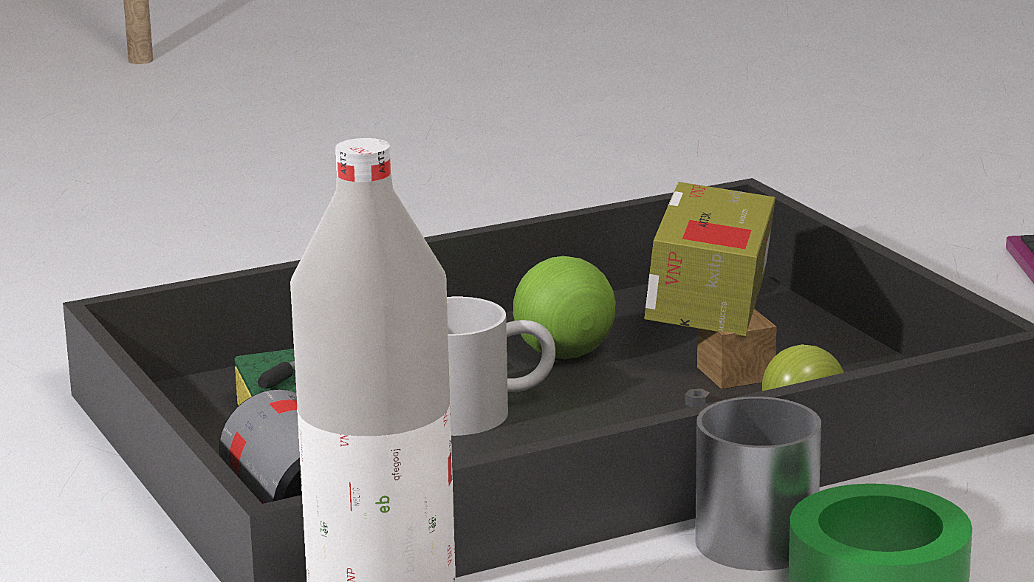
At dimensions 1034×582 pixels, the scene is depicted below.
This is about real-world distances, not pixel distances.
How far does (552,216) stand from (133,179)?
0.53 metres

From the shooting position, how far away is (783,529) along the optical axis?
1.45 m

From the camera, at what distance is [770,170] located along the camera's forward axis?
2214 mm

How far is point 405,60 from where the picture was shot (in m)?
2.61

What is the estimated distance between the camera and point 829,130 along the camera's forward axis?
91.84 inches

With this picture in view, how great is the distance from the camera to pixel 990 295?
189.9cm

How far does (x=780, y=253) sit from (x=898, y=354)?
17.4 centimetres

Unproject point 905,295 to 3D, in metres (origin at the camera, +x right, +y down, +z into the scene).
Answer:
(0.296, 0.004, 1.758)

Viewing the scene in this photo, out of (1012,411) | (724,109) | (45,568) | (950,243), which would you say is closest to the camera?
(45,568)

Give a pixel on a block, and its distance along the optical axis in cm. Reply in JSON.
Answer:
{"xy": [737, 353], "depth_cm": 171.5}

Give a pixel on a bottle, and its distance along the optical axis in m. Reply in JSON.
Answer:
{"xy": [373, 385], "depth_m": 1.278}

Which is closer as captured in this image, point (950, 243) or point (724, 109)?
point (950, 243)

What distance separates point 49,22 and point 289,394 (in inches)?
54.28

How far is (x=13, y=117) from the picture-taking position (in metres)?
2.42

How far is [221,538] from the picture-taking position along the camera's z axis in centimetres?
144.0

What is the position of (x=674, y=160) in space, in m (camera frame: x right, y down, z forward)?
(0.154, -0.127, 2.249)

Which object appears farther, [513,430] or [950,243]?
[950,243]

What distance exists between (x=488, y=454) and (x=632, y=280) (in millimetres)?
495

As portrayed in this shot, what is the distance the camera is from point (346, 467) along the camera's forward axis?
129.9 cm
